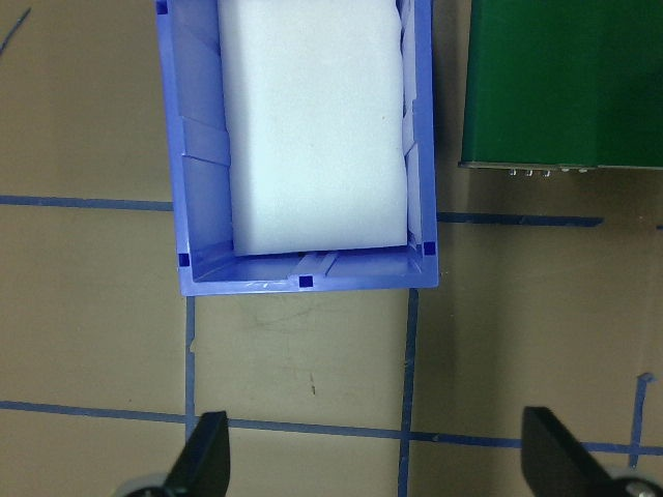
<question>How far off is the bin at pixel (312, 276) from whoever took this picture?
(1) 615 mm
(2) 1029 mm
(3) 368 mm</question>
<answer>(3) 368 mm</answer>
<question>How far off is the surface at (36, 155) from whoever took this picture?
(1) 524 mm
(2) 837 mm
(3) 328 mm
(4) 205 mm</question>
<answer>(1) 524 mm</answer>
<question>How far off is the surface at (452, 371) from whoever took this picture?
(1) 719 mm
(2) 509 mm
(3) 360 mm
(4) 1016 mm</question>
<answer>(2) 509 mm</answer>
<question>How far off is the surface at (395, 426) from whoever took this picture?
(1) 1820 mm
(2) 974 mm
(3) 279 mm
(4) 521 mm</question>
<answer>(4) 521 mm</answer>
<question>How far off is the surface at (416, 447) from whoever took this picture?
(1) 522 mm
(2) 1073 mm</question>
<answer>(1) 522 mm</answer>
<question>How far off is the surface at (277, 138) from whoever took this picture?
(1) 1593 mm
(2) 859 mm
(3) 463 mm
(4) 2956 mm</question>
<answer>(3) 463 mm</answer>
